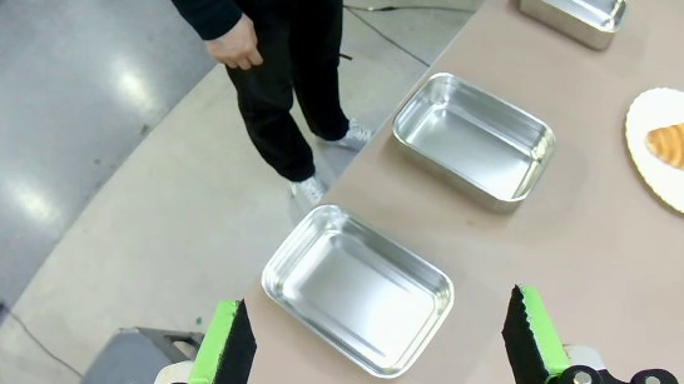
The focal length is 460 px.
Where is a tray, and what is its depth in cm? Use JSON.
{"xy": [358, 288], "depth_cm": 51.2}
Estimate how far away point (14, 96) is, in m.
2.00
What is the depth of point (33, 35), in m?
2.23
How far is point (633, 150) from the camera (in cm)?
54.9
